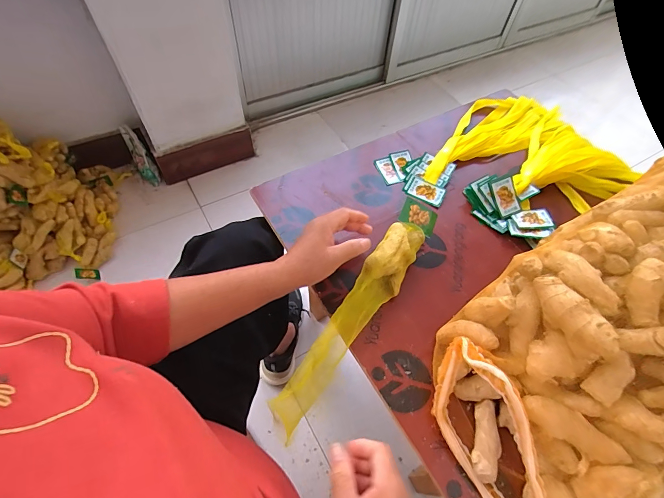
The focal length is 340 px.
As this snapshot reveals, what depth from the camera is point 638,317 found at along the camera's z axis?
0.323 meters

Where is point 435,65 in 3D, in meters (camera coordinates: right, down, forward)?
(0.502, -0.889, 1.659)

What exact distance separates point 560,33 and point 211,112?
6.985 ft

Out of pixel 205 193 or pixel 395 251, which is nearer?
pixel 395 251

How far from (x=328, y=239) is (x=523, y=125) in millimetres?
540

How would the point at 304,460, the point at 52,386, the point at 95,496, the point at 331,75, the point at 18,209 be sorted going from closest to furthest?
1. the point at 95,496
2. the point at 52,386
3. the point at 304,460
4. the point at 18,209
5. the point at 331,75

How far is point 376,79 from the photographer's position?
1546 mm

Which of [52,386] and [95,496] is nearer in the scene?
[95,496]

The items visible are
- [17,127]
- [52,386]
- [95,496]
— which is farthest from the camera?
[17,127]

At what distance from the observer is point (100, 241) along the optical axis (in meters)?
1.003

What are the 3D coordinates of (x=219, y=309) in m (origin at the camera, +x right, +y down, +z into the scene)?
(-0.126, 0.068, 0.382)

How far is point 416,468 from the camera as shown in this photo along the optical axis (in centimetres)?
75.1

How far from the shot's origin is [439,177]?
59.0cm

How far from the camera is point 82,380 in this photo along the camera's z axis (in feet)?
0.676

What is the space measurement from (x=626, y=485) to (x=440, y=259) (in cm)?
30.2

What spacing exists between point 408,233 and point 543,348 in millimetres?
214

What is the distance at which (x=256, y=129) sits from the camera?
53.19 inches

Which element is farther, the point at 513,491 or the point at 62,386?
the point at 513,491

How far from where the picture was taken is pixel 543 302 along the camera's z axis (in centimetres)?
34.4

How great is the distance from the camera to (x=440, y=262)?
20.09 inches

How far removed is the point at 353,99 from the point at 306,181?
1125 millimetres

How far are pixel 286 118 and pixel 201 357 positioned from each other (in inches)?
46.96

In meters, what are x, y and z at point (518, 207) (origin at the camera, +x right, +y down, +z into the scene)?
(0.299, -0.067, 0.550)
